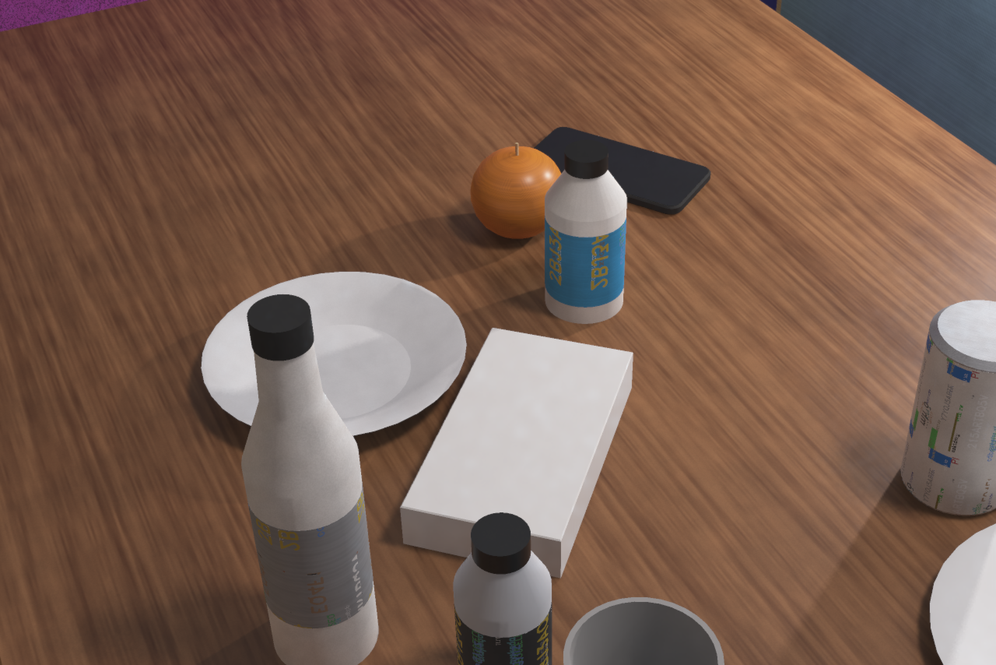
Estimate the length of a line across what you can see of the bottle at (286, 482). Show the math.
Real size ≈ 5.8 cm
Opposite edges: (245, 488), (360, 474)
Size in the image = √((360 − 245)² + (488 − 474)²) = 116 px
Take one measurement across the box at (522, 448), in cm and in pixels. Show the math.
Real size ≈ 10.3 cm
Opposite edges: (445, 420), (598, 477)
Size in the image = √((598 − 445)² + (477 − 420)²) = 163 px
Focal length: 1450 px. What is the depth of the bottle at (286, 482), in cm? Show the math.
Distance from the camera = focal length × real size ÷ size in the image = 1450 × 5.8 ÷ 116 = 72.5 cm
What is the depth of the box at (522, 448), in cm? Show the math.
Distance from the camera = focal length × real size ÷ size in the image = 1450 × 10.3 ÷ 163 = 91.6 cm
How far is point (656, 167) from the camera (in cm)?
119.9
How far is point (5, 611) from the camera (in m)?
0.849
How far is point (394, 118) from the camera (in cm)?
128.8
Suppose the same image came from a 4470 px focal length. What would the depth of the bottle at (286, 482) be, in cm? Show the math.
Distance from the camera = focal length × real size ÷ size in the image = 4470 × 5.8 ÷ 116 = 223.5 cm
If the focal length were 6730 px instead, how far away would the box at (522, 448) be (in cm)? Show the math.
Distance from the camera = focal length × real size ÷ size in the image = 6730 × 10.3 ÷ 163 = 425.3 cm
